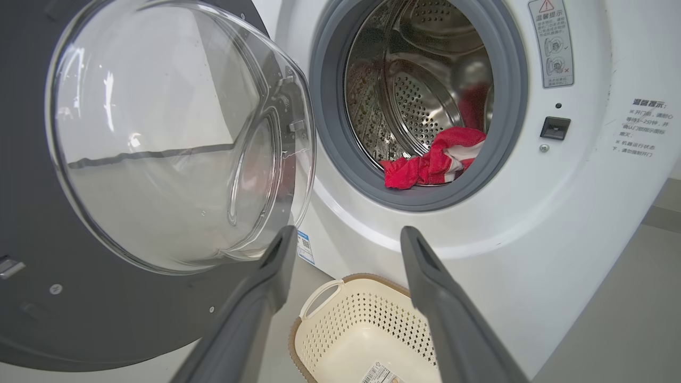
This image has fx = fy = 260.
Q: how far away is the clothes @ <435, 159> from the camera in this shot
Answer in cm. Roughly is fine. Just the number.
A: 42
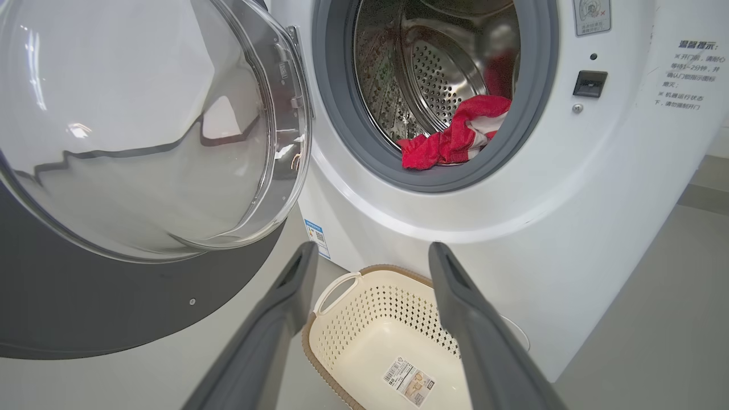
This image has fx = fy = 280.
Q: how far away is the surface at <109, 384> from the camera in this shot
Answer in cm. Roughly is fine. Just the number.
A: 47
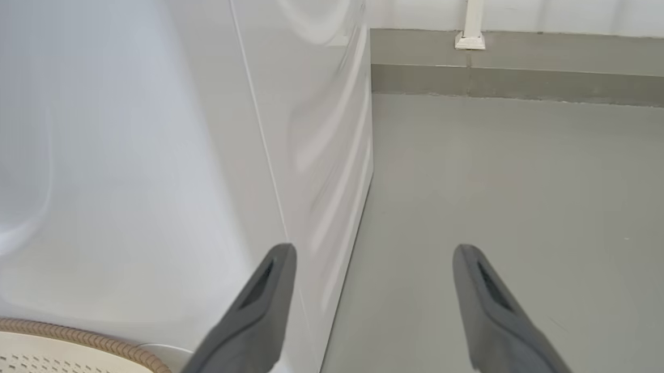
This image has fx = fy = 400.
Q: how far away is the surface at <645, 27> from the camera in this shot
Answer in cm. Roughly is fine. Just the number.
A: 88
